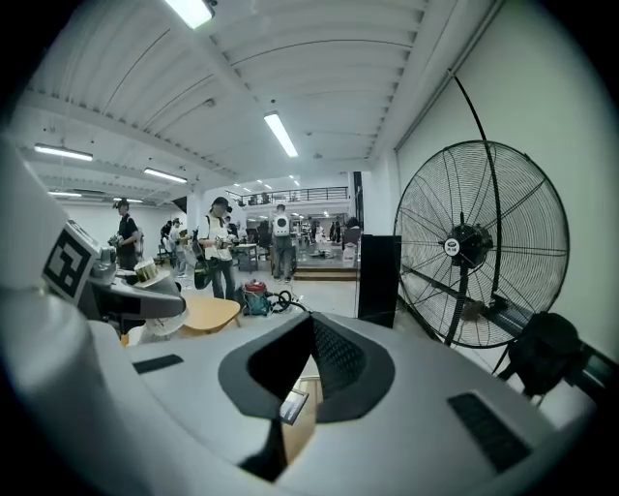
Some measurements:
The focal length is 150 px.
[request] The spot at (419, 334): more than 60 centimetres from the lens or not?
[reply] Yes
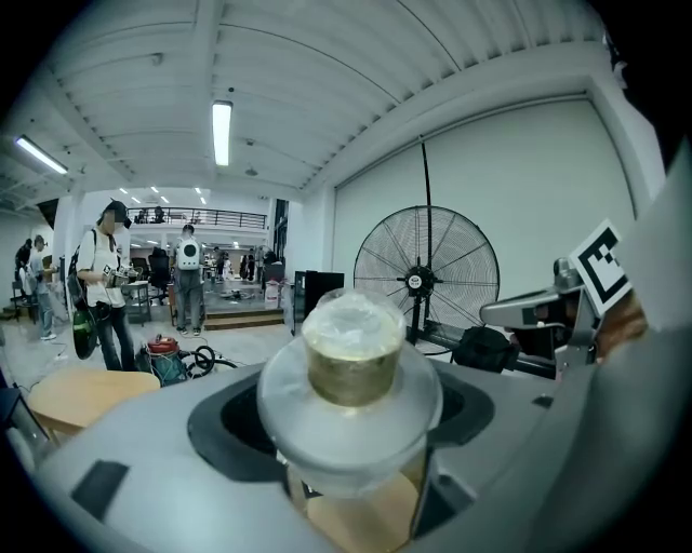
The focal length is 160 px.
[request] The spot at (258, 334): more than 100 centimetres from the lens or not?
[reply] Yes
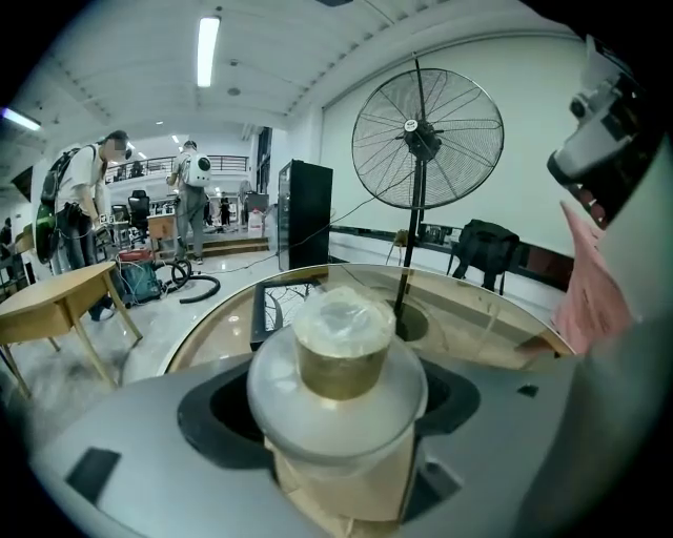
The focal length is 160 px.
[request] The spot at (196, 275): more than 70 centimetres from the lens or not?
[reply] Yes
